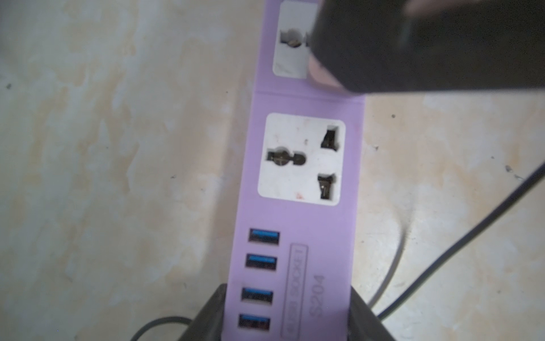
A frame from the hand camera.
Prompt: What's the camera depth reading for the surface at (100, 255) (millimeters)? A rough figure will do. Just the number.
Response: 97

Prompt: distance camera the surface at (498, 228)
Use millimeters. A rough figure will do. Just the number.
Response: 97

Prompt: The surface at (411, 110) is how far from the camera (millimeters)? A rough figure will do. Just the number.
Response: 102

